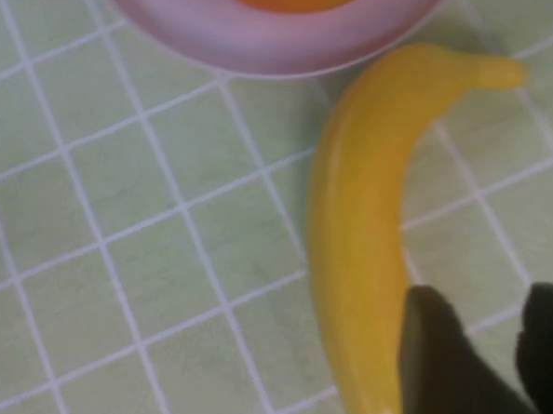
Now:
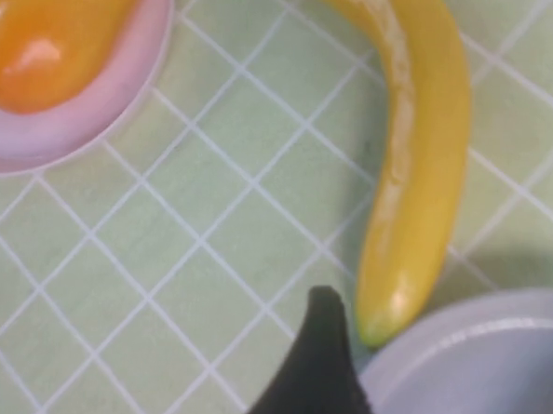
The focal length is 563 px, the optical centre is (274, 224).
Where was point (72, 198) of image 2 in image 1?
[251, 121]
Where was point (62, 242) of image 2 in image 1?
[224, 165]
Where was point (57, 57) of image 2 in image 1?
out of view
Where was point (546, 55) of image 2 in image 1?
out of view
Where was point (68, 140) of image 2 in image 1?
[271, 55]
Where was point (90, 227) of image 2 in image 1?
[263, 161]
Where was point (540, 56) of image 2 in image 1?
out of view
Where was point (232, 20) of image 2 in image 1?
[508, 4]
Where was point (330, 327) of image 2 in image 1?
on the gripper
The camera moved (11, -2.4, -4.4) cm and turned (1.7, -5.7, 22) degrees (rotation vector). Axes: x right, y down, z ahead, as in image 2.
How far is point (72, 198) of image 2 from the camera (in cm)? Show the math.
Match in image 1: (251, 121)
Lens distortion: small
With the camera's turn undone = (251, 121) rotated by (-1.7, 5.7, -22) degrees = (272, 143)
Disparity in x = 272 - 72 = 200 px
Pixels from centre = 272 - 274 = -2 px
Depth = (focal length * move right - pixels from centre * move ahead) / disparity = (563 * 11 - (-2) * (-4.4)) / 200 = (6193 - 8.8) / 200 = 6184.2 / 200 = 30.9 cm
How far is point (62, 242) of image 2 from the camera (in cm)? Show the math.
Match in image 1: (224, 165)
Lens distortion: small
With the camera's turn undone = (224, 165) rotated by (-1.7, 5.7, -22) degrees = (264, 194)
Disparity in x = 264 - 62 = 202 px
Pixels from centre = 264 - 274 = -10 px
Depth = (focal length * move right - pixels from centre * move ahead) / disparity = (563 * 11 - (-10) * (-4.4)) / 202 = (6193 - 44) / 202 = 6149 / 202 = 30.4 cm
